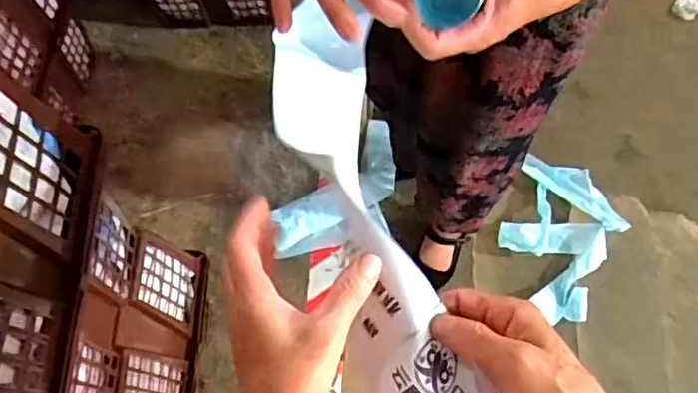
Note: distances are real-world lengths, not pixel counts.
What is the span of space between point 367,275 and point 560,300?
1.130m

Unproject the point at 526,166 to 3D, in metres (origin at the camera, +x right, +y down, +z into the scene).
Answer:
(0.434, -0.073, 1.477)

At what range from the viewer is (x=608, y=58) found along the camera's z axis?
8.174ft

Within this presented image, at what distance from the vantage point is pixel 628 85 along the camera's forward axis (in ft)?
7.787

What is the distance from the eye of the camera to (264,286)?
352mm

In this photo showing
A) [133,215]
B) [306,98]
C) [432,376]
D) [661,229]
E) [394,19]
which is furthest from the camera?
[661,229]

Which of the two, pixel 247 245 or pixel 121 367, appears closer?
pixel 247 245

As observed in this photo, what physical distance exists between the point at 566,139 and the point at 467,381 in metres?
2.337

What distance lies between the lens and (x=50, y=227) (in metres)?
0.516

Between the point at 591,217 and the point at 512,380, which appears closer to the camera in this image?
the point at 512,380

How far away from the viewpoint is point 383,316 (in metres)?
0.370

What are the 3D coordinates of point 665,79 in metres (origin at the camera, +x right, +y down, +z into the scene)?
(1.208, -0.445, 2.314)

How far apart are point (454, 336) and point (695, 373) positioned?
1.521 m

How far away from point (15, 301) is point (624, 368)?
54.76 inches

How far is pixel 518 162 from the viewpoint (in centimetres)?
97.4

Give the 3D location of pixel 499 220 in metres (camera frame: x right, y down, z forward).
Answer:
(0.361, 0.059, 1.450)

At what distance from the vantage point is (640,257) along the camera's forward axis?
60.11 inches

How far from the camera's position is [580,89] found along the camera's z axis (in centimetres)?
249.0

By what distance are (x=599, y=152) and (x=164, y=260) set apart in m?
2.011

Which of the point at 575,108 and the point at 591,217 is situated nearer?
the point at 591,217

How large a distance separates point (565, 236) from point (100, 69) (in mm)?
1098

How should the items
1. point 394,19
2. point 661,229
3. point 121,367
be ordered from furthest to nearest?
point 661,229 → point 121,367 → point 394,19

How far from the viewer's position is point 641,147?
2.380 m
